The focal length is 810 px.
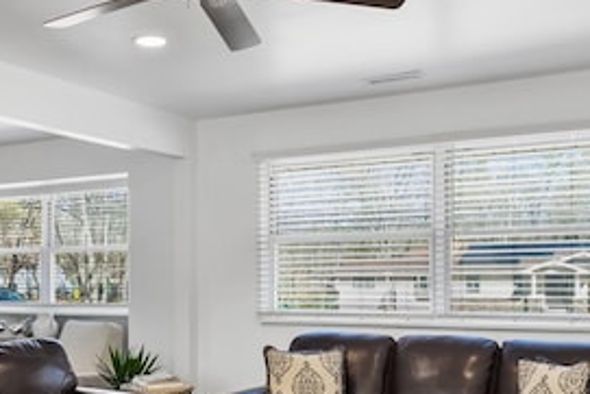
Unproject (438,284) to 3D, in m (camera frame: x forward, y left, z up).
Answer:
(5.13, -0.89, -0.55)

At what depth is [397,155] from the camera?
5.35 metres

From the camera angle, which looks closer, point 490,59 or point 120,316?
point 490,59

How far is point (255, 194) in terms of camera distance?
5724 mm

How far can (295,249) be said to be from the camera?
5624mm

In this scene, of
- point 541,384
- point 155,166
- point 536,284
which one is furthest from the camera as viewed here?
point 155,166

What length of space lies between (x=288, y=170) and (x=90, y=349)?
203 cm

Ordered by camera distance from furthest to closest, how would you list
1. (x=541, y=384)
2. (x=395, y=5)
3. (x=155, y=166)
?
(x=155, y=166) > (x=541, y=384) > (x=395, y=5)

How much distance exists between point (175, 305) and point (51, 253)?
1.90 meters

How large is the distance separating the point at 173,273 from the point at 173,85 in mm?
1494

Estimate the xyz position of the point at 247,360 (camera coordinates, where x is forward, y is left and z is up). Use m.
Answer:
(5.65, 0.34, -1.16)

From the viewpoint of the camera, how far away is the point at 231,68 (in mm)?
4527

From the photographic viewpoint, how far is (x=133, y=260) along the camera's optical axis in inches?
235

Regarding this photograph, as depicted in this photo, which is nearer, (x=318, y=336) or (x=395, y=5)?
(x=395, y=5)

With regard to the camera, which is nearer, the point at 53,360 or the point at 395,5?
the point at 395,5

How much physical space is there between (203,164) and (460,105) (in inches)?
74.2

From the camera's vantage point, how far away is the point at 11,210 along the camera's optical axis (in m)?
7.32

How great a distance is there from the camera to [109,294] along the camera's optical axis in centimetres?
672

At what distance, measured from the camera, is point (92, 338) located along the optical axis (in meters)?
6.01

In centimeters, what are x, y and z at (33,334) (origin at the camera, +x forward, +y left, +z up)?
(652, 219, -115)

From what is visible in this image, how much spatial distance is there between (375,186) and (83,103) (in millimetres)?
1947

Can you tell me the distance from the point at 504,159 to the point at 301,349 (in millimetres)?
1663

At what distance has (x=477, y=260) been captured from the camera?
5.04 meters
